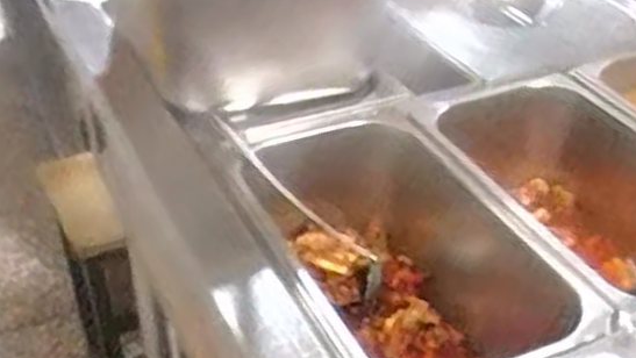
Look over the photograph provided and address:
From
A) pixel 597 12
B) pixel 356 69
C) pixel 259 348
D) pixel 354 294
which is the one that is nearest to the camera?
pixel 259 348

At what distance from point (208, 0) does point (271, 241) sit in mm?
215

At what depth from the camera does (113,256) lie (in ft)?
4.260

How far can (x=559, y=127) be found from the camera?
0.863m

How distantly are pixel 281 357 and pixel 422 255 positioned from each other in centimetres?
27.8

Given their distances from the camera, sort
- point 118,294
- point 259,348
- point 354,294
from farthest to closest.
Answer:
point 118,294 → point 354,294 → point 259,348

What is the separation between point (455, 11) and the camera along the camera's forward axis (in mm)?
1029

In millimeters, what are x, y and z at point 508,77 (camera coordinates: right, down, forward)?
(183, -97, 878)

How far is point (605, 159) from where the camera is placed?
0.836 metres

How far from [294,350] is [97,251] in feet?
2.622

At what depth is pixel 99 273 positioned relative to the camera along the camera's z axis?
132.0cm

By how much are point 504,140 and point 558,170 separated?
0.212 ft

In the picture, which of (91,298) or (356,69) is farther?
(91,298)

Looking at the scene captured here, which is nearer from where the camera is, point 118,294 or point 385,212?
point 385,212

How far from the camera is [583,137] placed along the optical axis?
2.778ft

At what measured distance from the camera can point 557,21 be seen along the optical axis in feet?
3.289

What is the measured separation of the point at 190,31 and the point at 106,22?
299 mm

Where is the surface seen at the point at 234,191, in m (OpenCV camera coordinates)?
(-0.065, 0.010, 0.717)

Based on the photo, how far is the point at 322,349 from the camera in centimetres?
56.9

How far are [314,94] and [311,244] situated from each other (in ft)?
0.470

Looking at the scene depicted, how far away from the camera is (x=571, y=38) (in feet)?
3.102

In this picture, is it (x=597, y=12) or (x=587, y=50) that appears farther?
(x=597, y=12)

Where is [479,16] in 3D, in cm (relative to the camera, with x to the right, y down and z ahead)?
(17.9, -18.0, 102.0)
